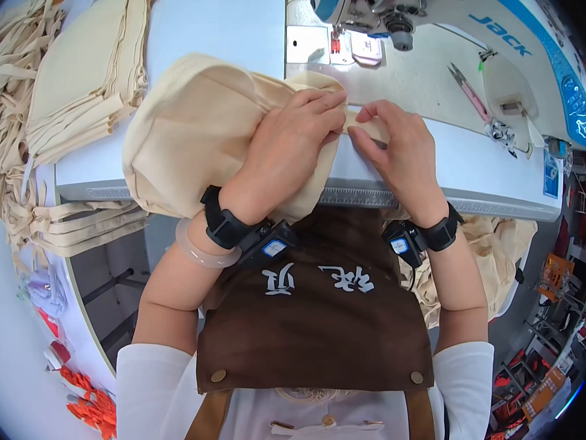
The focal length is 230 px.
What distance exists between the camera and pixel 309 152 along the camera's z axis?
0.191 metres

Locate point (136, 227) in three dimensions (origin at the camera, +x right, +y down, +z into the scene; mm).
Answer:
(-466, 24, 558)

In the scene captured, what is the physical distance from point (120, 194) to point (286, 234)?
0.287 meters

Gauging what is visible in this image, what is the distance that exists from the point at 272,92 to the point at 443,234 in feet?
0.809

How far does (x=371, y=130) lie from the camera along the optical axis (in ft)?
0.782

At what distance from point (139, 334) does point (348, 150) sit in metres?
0.337

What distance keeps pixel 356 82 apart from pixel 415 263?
0.800 ft

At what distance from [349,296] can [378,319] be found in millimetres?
45

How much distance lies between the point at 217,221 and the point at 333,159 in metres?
0.151

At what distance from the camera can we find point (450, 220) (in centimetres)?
21.2

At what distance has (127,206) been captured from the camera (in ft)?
1.593

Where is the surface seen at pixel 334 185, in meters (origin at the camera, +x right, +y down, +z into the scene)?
(0.051, -0.042, 0.270)

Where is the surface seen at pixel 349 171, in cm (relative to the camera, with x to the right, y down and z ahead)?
(6.7, -5.7, 26.1)

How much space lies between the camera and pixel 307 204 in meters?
0.274

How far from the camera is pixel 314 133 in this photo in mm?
187

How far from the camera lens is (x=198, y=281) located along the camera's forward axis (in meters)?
0.229

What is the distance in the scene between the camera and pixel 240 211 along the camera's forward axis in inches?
7.81

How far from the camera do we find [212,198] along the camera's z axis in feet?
0.675
